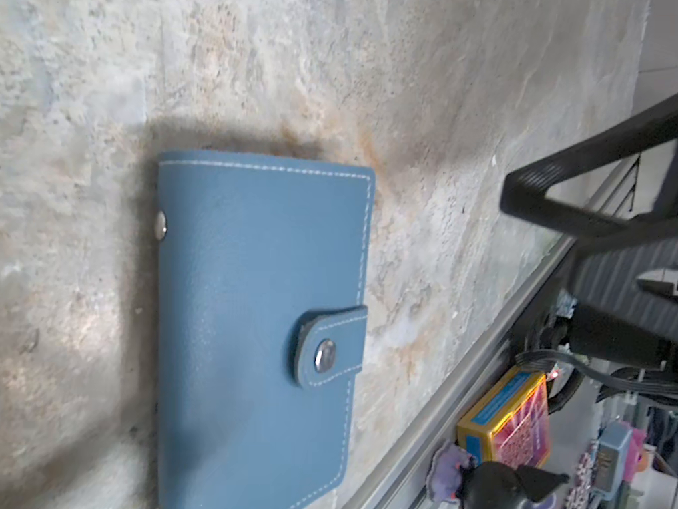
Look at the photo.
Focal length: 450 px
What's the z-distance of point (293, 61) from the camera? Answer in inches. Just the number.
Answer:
5.5
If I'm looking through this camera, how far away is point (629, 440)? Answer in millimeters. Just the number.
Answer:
922
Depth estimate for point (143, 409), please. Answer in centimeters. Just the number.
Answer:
10.8
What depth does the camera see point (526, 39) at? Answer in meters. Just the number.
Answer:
0.306
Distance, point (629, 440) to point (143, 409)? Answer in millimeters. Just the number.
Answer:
1001
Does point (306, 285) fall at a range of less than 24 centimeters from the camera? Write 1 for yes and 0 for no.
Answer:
1
